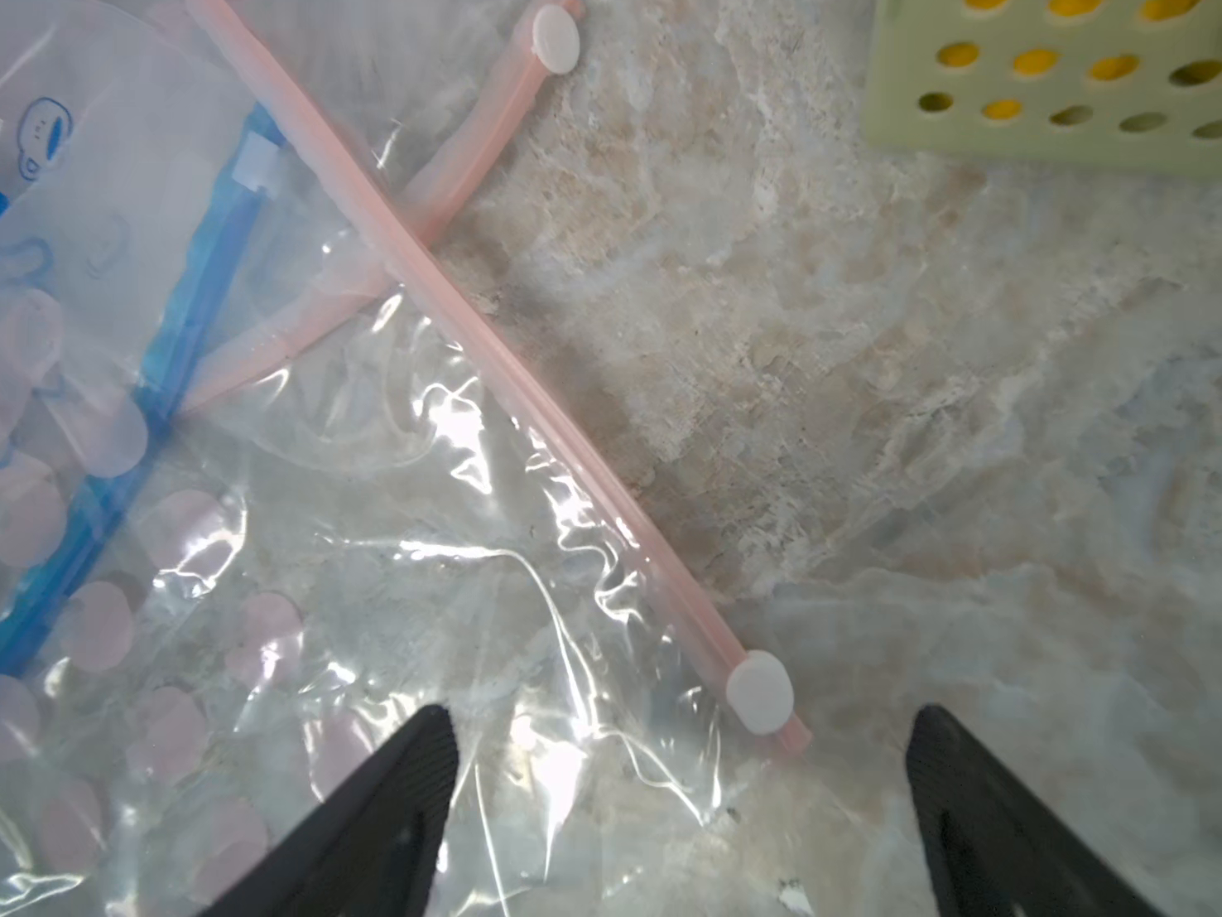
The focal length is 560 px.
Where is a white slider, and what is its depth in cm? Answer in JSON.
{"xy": [761, 691], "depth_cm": 14.0}
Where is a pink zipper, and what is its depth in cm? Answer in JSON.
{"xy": [529, 413], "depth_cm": 14.4}
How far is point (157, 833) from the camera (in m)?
0.161
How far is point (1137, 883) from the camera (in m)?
0.130
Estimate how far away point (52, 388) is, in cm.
17.9
